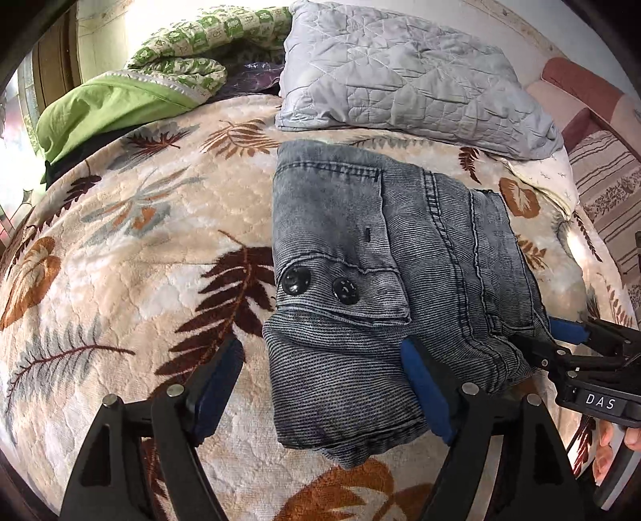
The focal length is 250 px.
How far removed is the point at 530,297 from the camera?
5.58 inches

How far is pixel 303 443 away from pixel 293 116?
432mm

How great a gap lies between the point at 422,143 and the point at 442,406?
41.3 centimetres

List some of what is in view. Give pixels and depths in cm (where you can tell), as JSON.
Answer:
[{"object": "green pillow", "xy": [108, 108]}, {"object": "grey quilted pillow", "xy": [405, 72], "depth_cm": 28.8}]

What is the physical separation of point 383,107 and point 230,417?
1.461 feet

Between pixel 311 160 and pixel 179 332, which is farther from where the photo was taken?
pixel 311 160

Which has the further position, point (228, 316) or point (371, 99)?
point (371, 99)

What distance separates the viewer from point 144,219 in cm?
20.0

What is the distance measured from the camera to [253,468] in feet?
0.320

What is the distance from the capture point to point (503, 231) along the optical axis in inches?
6.65

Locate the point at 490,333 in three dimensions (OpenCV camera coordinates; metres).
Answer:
(0.104, 0.035, 0.121)

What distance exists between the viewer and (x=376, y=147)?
1.080 feet

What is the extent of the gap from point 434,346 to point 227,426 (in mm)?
118

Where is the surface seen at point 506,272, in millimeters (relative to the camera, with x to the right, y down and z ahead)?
(144, -3, 150)

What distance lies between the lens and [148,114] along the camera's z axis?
287 mm

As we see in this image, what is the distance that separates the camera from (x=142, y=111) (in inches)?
10.80

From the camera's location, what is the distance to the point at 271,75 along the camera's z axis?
0.432m

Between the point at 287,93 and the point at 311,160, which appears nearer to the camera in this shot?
the point at 311,160
